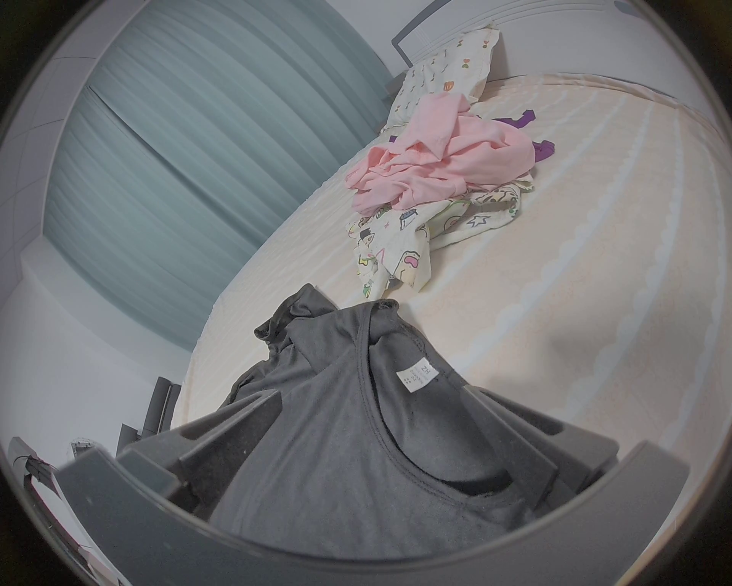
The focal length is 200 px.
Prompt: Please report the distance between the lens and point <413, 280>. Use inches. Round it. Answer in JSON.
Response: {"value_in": 7}

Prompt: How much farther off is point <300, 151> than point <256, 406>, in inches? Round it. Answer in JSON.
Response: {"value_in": 42}

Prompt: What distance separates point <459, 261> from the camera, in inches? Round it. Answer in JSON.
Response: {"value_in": 8}

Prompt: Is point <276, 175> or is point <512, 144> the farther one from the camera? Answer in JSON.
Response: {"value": "point <276, 175>"}

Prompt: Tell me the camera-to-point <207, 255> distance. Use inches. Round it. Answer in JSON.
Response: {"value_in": 53}

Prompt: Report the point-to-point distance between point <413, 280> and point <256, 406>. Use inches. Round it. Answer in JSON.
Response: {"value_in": 6}

